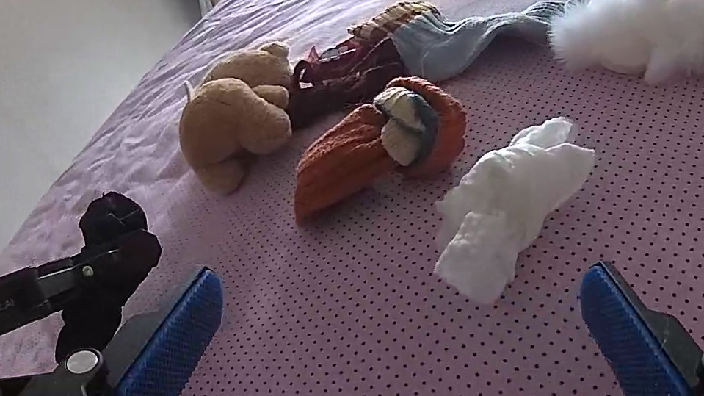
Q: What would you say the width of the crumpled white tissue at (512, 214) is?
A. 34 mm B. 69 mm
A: A. 34 mm
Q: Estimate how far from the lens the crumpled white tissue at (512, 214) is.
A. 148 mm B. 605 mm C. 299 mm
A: A. 148 mm
